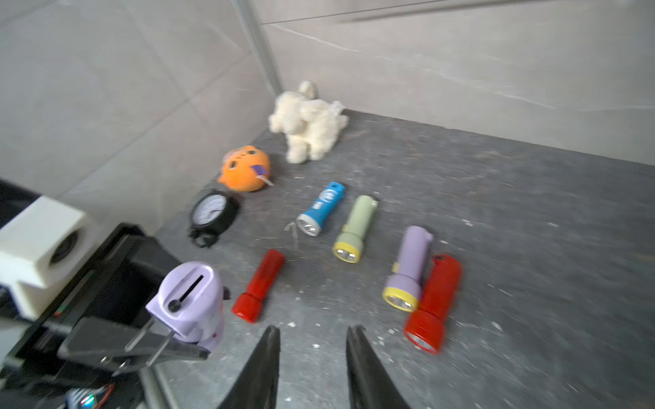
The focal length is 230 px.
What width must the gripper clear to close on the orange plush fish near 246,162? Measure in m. 0.119 metres.
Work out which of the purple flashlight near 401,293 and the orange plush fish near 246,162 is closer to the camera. The purple flashlight.
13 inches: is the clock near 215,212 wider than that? No.
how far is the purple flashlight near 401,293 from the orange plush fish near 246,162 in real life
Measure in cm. 41.0 centimetres.
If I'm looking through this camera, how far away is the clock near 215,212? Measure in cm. 56.4 centimetres.
